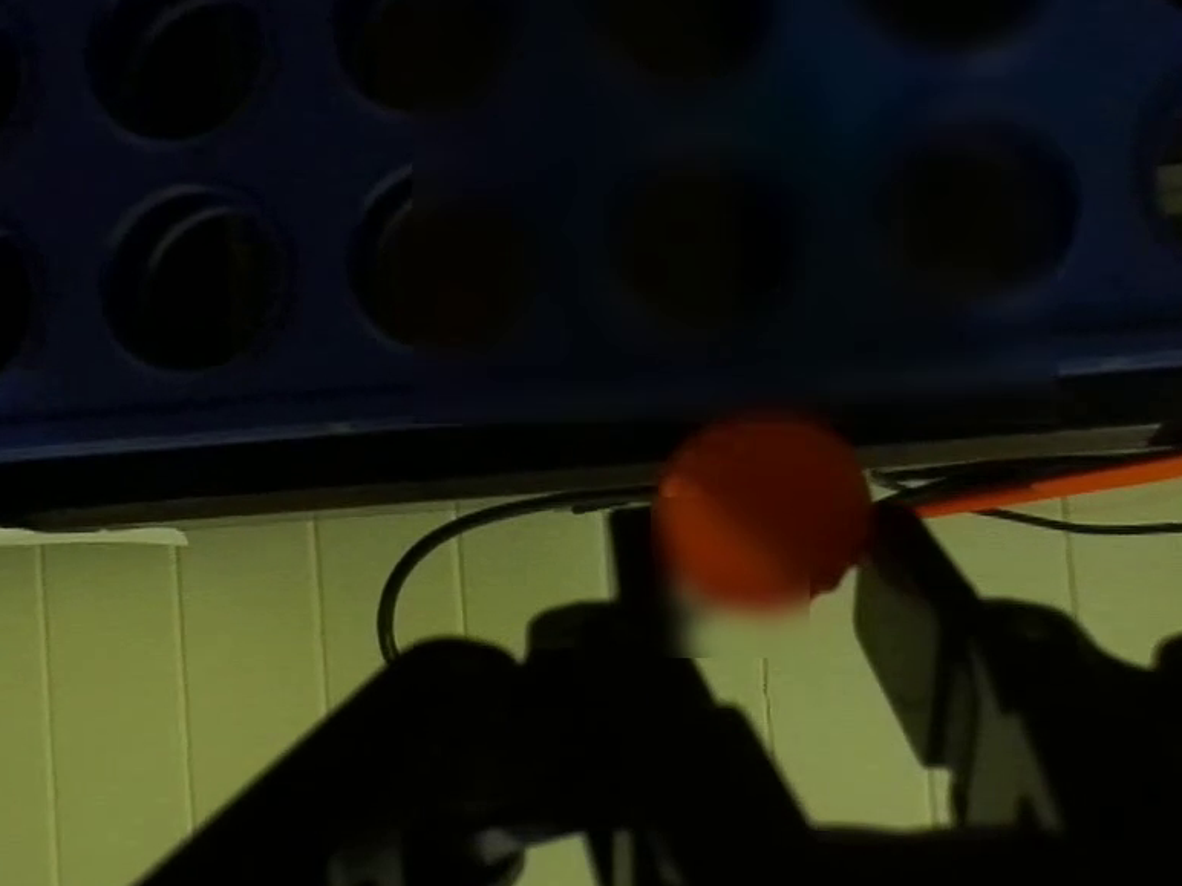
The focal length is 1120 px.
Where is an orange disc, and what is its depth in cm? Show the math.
Position in the image: (761, 493)
Edge pixels: (654, 513), (870, 513)
Size in pixels = 870 − 654 = 216 px
Real size ≈ 2.9 cm
Distance from the camera = focal length × real size / size in pixels = 1120 × 2.9 / 216 = 15.0 cm
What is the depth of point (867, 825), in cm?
59.4
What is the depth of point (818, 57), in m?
0.14
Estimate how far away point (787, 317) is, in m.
0.14
